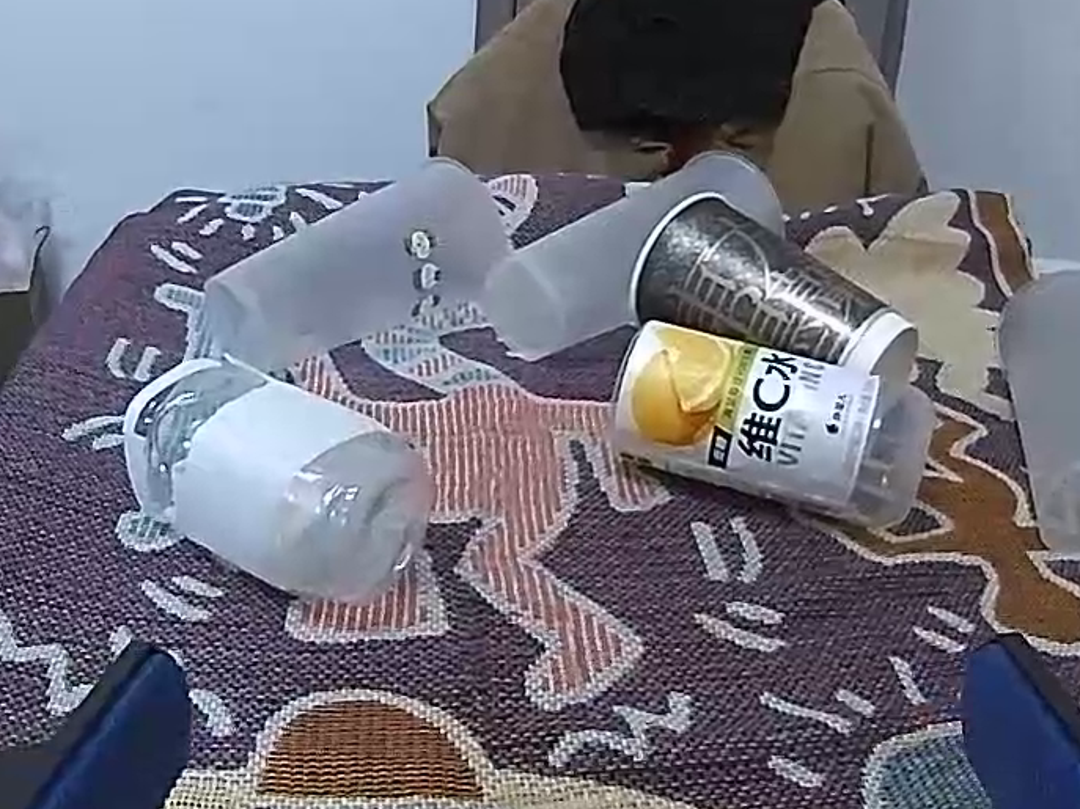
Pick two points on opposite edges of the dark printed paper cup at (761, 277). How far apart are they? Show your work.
Real size ≈ 13.0 cm
Opposite edges: (639, 251), (885, 305)
Size in the image = √((885 − 639)² + (305 − 251)²) = 252 px
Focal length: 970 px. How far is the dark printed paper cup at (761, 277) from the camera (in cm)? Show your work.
Distance = focal length × real size ÷ size in the image = 970 × 13.0 ÷ 252 = 50.0 cm
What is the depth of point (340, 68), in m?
1.77
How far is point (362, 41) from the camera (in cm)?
175.3
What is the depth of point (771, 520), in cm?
40.5
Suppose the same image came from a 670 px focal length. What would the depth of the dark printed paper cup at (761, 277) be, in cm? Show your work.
Distance = focal length × real size ÷ size in the image = 670 × 13.0 ÷ 252 = 34.6 cm
